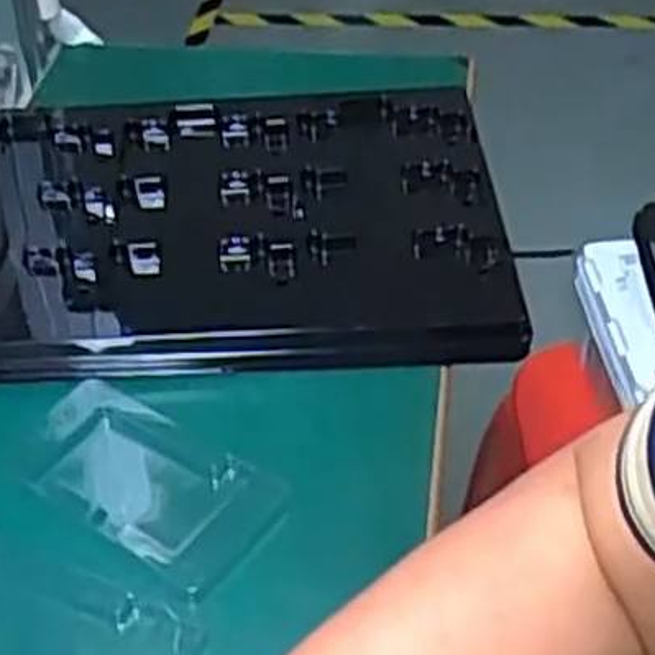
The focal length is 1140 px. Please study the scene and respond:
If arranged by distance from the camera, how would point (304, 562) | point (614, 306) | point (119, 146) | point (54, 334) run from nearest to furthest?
point (304, 562), point (54, 334), point (119, 146), point (614, 306)

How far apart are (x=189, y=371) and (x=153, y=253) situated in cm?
8.5

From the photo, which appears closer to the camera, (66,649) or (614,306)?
(66,649)

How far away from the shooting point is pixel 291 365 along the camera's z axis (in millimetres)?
577

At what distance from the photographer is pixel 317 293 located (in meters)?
0.62

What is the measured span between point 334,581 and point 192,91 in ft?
1.53

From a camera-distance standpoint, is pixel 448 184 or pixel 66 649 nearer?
pixel 66 649

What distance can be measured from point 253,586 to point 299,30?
1966 millimetres

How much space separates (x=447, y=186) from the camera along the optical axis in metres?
0.66

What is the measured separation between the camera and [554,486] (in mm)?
415

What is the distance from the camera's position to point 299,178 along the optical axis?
66.2 centimetres

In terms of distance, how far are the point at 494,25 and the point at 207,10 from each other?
1.979 feet

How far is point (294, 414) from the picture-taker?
58.0cm

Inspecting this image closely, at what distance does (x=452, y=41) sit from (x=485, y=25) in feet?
0.24

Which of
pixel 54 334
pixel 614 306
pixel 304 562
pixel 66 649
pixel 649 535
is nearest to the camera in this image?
pixel 649 535

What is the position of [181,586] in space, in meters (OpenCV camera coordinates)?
(-0.062, 0.111, 0.477)

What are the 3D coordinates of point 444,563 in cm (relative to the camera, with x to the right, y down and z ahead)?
(4.0, 8.2, 39.6)

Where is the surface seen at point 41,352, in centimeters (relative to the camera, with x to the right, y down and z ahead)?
(-14.5, 1.2, 56.9)

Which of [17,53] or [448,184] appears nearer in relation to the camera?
[448,184]

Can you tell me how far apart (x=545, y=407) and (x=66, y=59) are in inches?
18.88

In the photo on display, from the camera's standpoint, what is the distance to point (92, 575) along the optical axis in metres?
0.48

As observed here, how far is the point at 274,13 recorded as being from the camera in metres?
2.33

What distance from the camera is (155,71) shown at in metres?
0.84
